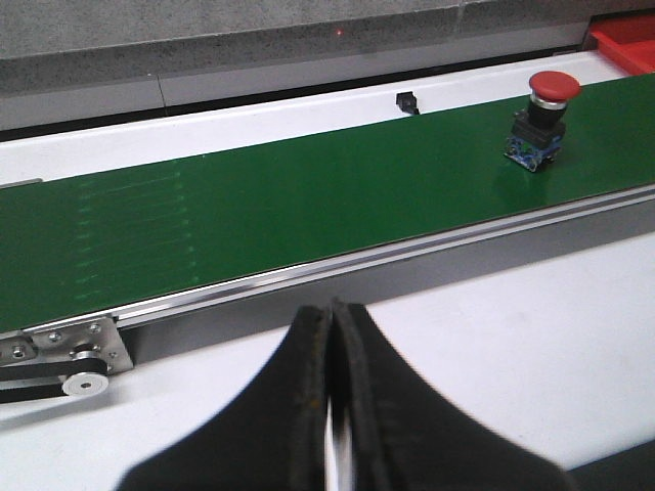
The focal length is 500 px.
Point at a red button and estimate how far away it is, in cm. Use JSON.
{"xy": [554, 86], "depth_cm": 38.4}
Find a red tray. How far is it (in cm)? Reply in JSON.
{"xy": [626, 38], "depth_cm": 73.5}
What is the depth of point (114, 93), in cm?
57.5
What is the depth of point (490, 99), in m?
0.64
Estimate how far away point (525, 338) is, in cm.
39.5
